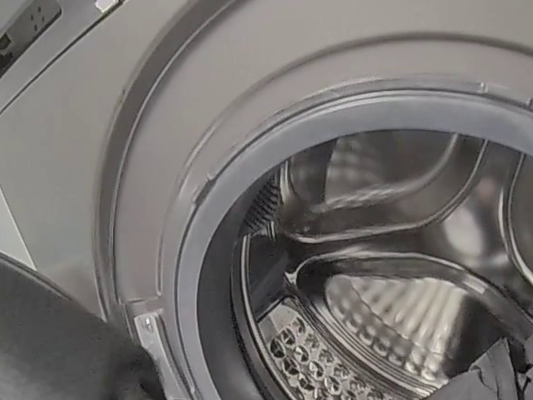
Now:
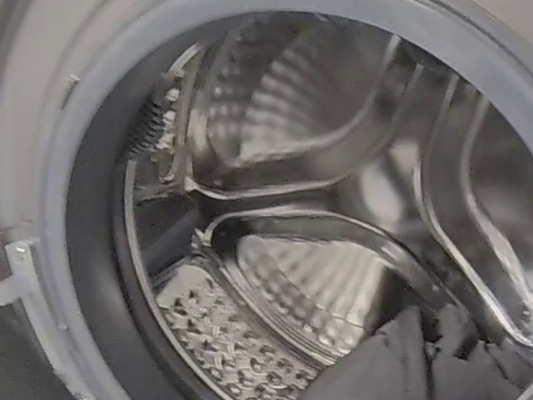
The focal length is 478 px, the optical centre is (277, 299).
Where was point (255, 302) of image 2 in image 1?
[342, 336]
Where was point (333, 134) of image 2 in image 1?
[416, 181]
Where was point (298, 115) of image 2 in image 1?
[379, 156]
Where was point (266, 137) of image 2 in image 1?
[347, 179]
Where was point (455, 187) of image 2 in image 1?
out of view
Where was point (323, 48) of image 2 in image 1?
hidden
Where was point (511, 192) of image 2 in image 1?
out of view
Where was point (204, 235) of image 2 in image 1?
[291, 276]
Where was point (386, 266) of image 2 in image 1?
[466, 295]
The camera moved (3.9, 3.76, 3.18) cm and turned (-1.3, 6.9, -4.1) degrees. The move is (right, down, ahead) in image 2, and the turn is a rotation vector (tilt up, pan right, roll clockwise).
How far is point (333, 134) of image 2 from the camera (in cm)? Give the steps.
Same point in image 1: (416, 181)
Lens distortion: too large to triangulate
Depth by eye ≈ 47.3 cm
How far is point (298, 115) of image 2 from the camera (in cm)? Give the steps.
Same point in image 1: (379, 156)
Lens distortion: too large to triangulate
Depth by eye ≈ 49.4 cm
